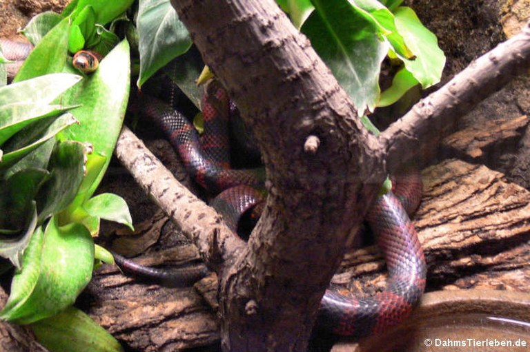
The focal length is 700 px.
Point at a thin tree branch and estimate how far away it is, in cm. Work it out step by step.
Pixel: (178, 202)
Edge pixels: (119, 138), (229, 260)
Apparent size = sqrt((229 - 119)^2 + (260 - 138)^2) = 164 px
Actual size ≈ 11.9 cm
Depth = focal length * actual size / apparent size = 700 * 11.9 / 164 = 50.8 cm
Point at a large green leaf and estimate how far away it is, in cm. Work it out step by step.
Pixel: (101, 107)
Edge pixels: (78, 204), (123, 40)
Apparent size = sqrt((123 - 78)^2 + (204 - 40)^2) = 170 px
Actual size ≈ 12.7 cm
Depth = focal length * actual size / apparent size = 700 * 12.7 / 170 = 52.3 cm
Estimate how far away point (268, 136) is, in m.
0.353
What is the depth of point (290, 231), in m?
0.380
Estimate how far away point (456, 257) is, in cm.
57.3
